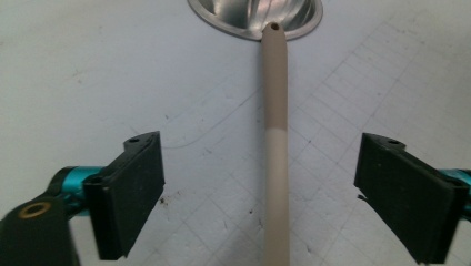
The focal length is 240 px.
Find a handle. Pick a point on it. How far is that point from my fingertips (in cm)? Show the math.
Where the fingertips would meet: at (256, 148), depth ≈ 11.4 cm
Handle: at (273, 38), depth ≈ 20.2 cm
Forward = object depth - fingertip depth = 20.2 - 11.4 = 8.8 cm
Right of the fingertips ≈ 2.2 cm
Down from the fingertips ≈ -8.7 cm
Straight-line distance = √(forward² + right² + down²) = √(8.8² + 2.2² + (-8.7)²) = 12.6 cm
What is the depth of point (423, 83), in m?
0.23
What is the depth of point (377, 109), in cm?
20.0
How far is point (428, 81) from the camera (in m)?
0.23
